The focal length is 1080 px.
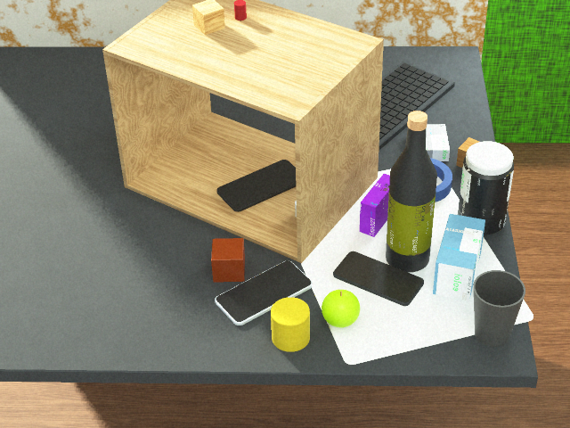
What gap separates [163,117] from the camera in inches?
80.45

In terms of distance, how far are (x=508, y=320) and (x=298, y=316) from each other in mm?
324

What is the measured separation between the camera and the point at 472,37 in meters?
2.345

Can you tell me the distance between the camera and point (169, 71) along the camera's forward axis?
1.773 meters

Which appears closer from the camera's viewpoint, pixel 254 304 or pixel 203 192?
pixel 254 304

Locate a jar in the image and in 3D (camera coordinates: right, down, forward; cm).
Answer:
(486, 184), at (34.0, -5.0, 182.4)

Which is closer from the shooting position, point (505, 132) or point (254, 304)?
point (254, 304)

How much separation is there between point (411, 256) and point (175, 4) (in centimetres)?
61.4

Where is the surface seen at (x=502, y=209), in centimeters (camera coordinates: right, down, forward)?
(37.7, -0.8, 187.3)

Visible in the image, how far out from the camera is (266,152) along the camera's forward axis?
2.084 metres

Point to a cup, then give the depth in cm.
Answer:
(496,317), 165.7 cm

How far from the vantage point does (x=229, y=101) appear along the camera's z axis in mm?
2228

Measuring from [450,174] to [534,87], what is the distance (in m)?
1.564

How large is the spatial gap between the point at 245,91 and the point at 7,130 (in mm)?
664

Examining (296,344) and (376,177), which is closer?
(296,344)

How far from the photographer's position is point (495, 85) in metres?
3.445

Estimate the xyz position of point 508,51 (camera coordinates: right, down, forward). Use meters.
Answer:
(0.693, -0.505, 3.359)

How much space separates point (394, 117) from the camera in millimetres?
2150

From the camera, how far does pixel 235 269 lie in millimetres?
1816
